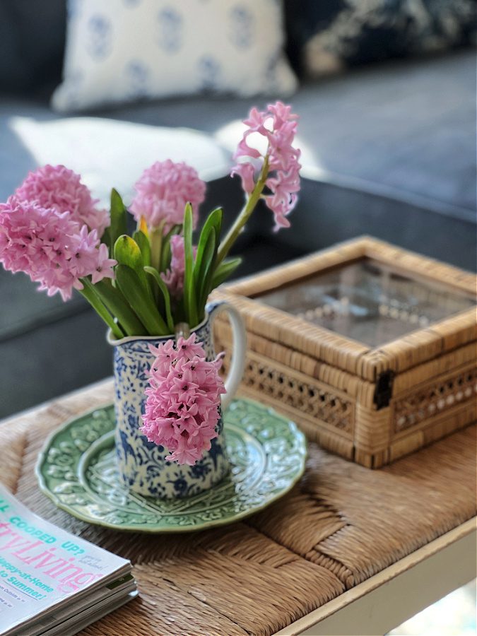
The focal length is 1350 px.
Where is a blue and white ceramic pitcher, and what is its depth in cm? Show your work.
Pixel: (131, 406)
Endpoints: (151, 495), (209, 303)
Span in the image = sqrt((209 - 151)^2 + (495 - 303)^2) = 201 px
Physical span ≈ 17.5 cm
Depth = focal length * physical span / span in the image = 1350 * 17.5 / 201 = 117.5 cm
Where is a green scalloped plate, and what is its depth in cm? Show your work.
Pixel: (125, 509)
Endpoints: (40, 482), (303, 463)
Span in the image = sqrt((303 - 40)^2 + (482 - 463)^2) = 264 px
Physical span ≈ 23.7 cm
Depth = focal length * physical span / span in the image = 1350 * 23.7 / 264 = 121.2 cm
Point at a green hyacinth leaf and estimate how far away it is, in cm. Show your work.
Pixel: (189, 269)
Endpoints: (186, 204), (191, 326)
Span in the image = sqrt((191 - 186)^2 + (326 - 204)^2) = 122 px
Physical span ≈ 10.2 cm
Depth = focal length * physical span / span in the image = 1350 * 10.2 / 122 = 112.9 cm
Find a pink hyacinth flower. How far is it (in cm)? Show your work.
Pixel: (183, 400)
Endpoints: (181, 463), (183, 338)
Span in the image = sqrt((183 - 181)^2 + (463 - 338)^2) = 125 px
Physical span ≈ 9.4 cm
Depth = focal length * physical span / span in the image = 1350 * 9.4 / 125 = 101.5 cm
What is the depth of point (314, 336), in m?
1.275
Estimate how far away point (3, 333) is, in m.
1.736
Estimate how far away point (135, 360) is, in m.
1.138
